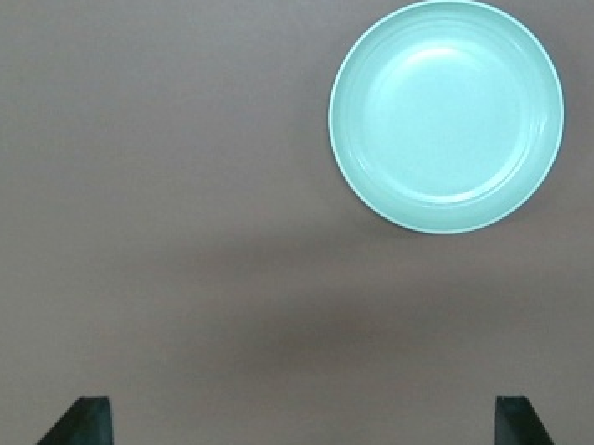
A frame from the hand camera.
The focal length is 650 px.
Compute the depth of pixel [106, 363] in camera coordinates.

I'd say 621 millimetres.

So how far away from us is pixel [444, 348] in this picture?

It's roughly 598 millimetres from the lens.

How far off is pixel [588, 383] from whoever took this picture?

Somewhere near 596 millimetres.

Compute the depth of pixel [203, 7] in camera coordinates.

I'd say 546 millimetres.

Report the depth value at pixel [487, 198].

I'd say 552 millimetres.

